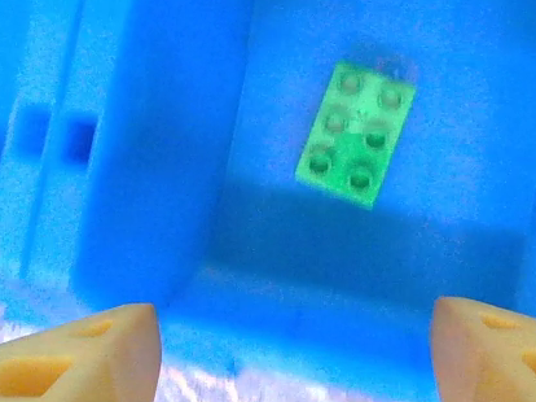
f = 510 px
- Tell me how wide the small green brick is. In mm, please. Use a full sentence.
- To grasp the small green brick, the gripper must open about 31 mm.
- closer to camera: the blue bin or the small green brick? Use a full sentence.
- Of the blue bin and the small green brick, the one in front from the camera's view is the blue bin.
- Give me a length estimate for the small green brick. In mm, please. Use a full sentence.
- The actual length of the small green brick is close to 49 mm.
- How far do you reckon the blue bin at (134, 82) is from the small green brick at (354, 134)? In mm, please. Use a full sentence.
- Taking depth into account, the blue bin and the small green brick are 94 mm apart.
